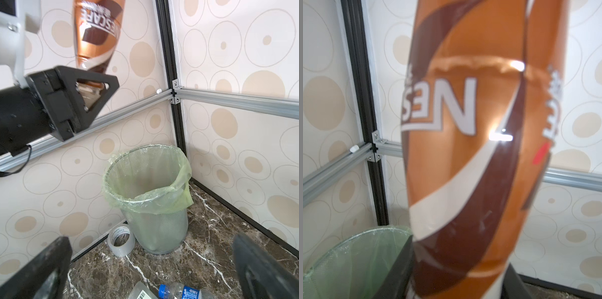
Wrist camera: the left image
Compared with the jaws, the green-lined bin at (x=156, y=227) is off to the right.
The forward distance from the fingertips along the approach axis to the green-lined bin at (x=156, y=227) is 287 millimeters.
